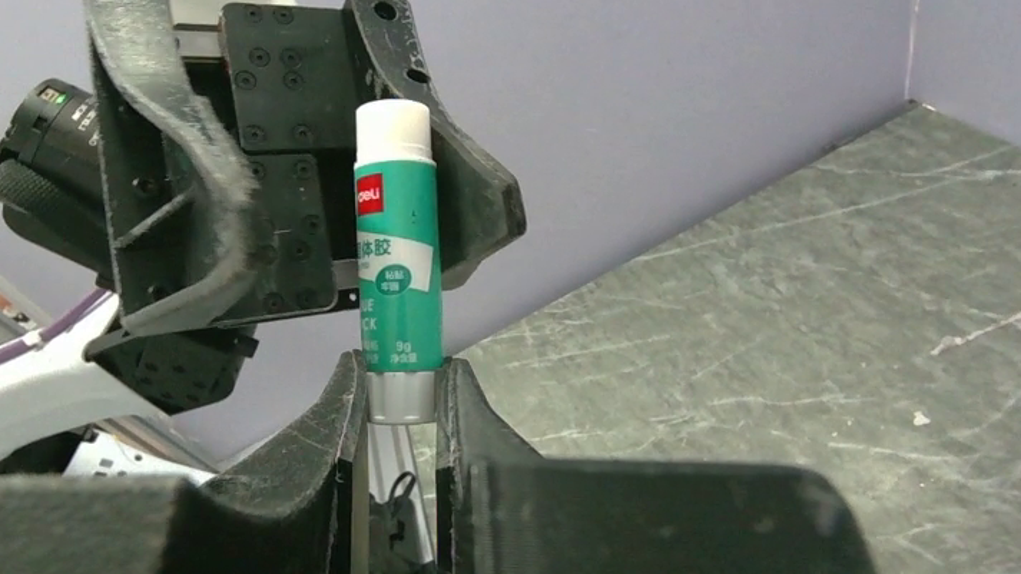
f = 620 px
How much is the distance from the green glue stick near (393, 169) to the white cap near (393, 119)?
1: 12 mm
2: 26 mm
1
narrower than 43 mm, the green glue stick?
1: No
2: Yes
2
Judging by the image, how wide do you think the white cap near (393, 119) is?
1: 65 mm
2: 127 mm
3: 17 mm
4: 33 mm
3
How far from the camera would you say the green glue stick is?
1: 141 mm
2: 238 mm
1
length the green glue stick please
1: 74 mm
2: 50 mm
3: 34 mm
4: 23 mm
1
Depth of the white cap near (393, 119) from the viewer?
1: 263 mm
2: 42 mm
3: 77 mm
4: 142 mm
4
